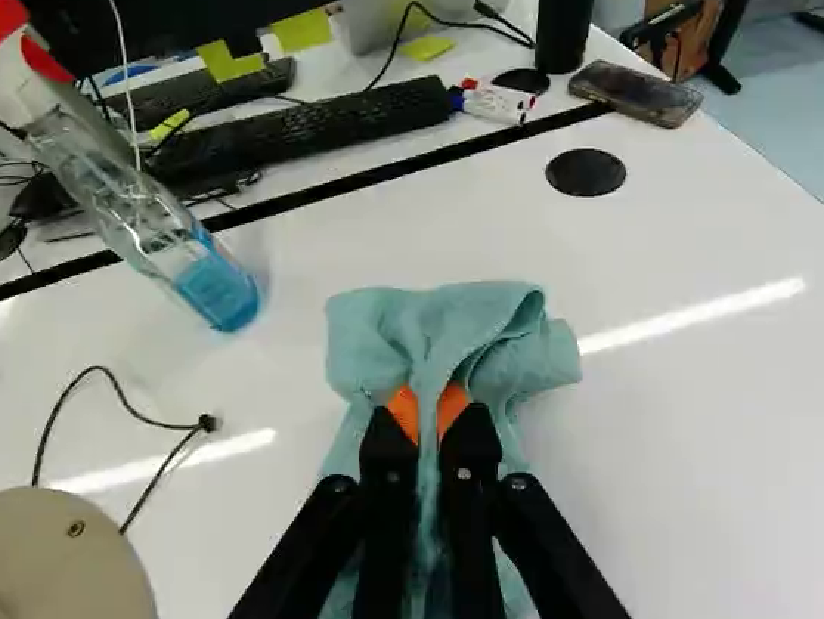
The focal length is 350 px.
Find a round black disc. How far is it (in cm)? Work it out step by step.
Location: (584, 172)
Edge pixels: (547, 172), (625, 172)
Span in the image = 625 - 547 = 78 px
True span ≈ 9.0 cm
Distance = focal length * true span / span in the image = 350 * 9.0 / 78 = 40.4 cm
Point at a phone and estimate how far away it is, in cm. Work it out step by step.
Location: (643, 98)
Edge pixels: (574, 75), (692, 112)
Span in the image = sqrt((692 - 574)^2 + (112 - 75)^2) = 124 px
True span ≈ 16.6 cm
Distance = focal length * true span / span in the image = 350 * 16.6 / 124 = 46.9 cm
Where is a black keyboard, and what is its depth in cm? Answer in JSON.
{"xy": [197, 158], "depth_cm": 49.6}
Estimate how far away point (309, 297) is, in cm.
38.7
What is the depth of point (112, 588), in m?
0.258
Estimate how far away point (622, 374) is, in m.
0.295
